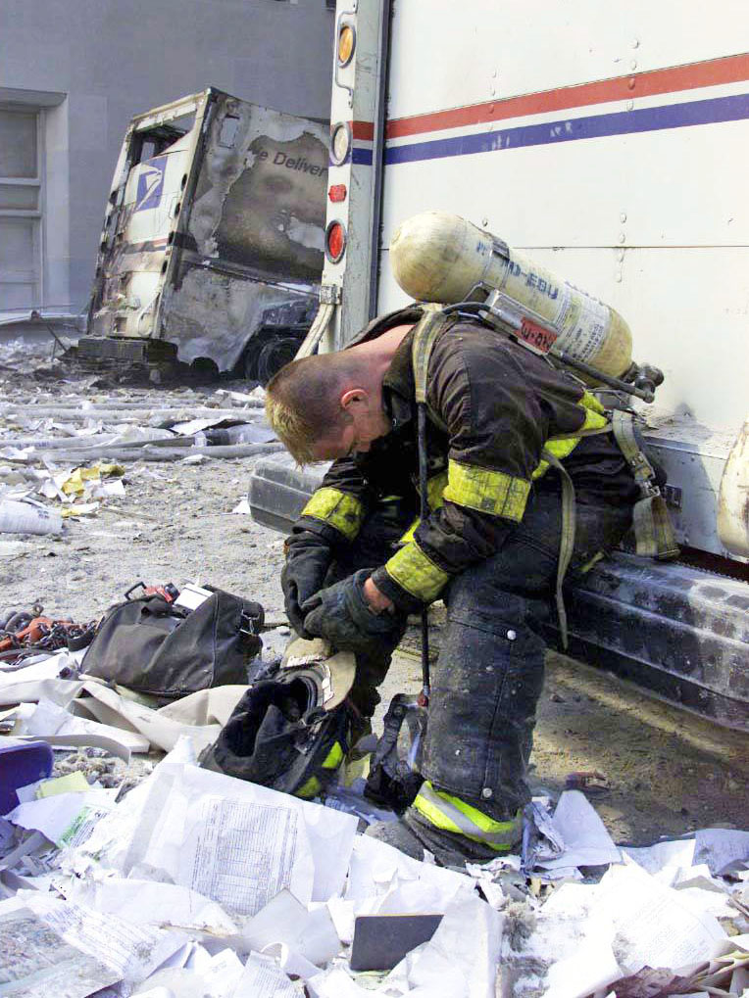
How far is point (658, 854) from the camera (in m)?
2.574
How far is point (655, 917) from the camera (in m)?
2.062
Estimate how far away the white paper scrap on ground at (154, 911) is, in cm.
216.2
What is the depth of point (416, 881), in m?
2.332
